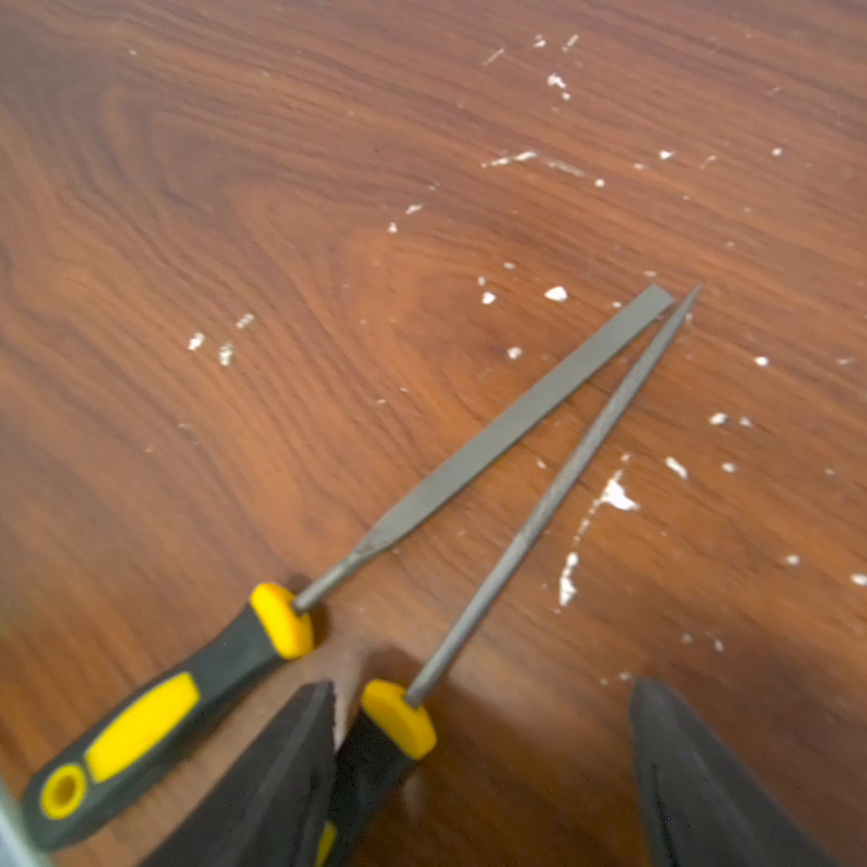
Q1. Determine if the end effector, advanced 110 millimetres along its pointing direction, would still be short of the flat file at x=499, y=434. Return JSON.
A1. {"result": false}

Q2. In which direction and by how much should the end effector translate sideways to align with the round file at x=552, y=489 (mm)? Return JSON. Use signs: + is left.
A2. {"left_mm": -23}

Q3. How far to go forward till I'm level with the round file at x=552, y=489 (mm)? Return JSON.
A3. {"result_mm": 37}

Q4. In the picture from the camera on the wrist, what's the up/down difference between the round file at x=552, y=489 and the gripper's direction line (mm)? Return JSON. Use signs: + is down.
A4. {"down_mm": -25}

Q5. For this frame, decide whether the end effector is aligned with the flat file at x=499, y=434 to within 20 millimetres. Return JSON.
A5. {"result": false}

